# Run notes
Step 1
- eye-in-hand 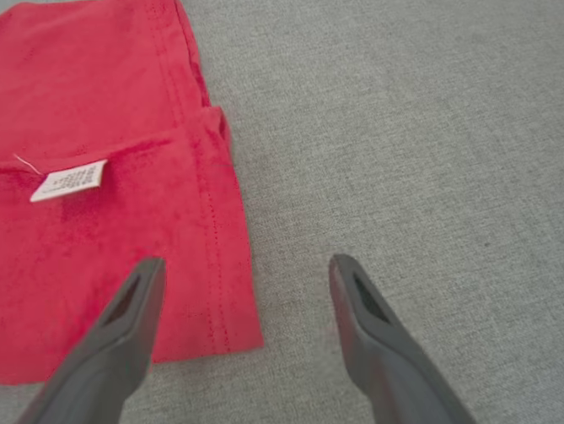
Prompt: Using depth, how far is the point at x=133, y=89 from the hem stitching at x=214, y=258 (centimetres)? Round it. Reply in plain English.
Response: 11 cm

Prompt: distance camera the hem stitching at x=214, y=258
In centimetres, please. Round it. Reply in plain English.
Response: 16 cm.

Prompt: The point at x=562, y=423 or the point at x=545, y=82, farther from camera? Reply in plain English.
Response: That's the point at x=545, y=82.

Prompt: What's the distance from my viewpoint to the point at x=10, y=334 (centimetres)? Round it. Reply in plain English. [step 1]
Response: Depth: 15 cm.

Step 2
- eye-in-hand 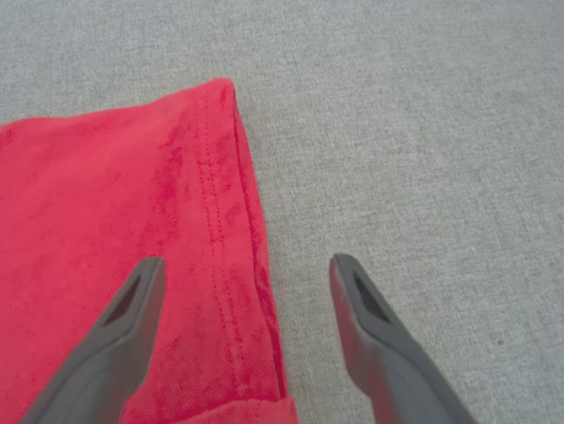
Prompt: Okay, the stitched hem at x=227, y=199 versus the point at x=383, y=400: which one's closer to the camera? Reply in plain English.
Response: Looks like the point at x=383, y=400.

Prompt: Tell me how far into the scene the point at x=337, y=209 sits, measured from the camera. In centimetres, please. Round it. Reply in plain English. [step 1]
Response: Roughly 18 cm from the viewpoint.

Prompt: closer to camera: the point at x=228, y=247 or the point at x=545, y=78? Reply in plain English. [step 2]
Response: The point at x=228, y=247 is in front.

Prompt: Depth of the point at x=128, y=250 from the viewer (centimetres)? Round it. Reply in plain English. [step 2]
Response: Roughly 17 cm from the viewpoint.

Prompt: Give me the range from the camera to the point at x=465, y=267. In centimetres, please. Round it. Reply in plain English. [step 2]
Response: Close to 18 cm.

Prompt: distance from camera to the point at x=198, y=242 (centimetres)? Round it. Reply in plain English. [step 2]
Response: It's roughly 17 cm from the lens.

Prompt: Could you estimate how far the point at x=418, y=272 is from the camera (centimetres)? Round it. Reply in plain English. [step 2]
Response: Roughly 18 cm.

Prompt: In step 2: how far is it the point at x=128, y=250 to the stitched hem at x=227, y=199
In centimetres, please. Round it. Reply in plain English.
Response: Somewhere around 5 cm.

